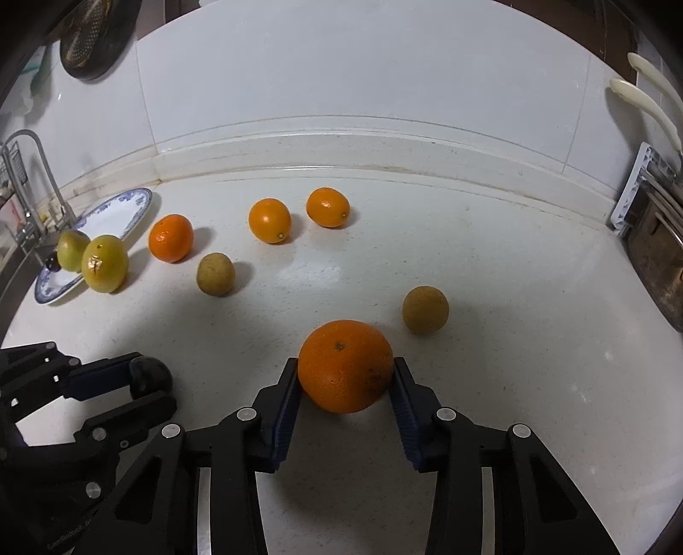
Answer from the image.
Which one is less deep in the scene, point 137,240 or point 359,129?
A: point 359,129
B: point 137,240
B
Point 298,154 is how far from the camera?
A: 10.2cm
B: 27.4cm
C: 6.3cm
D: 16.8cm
B
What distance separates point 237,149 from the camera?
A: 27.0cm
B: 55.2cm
A
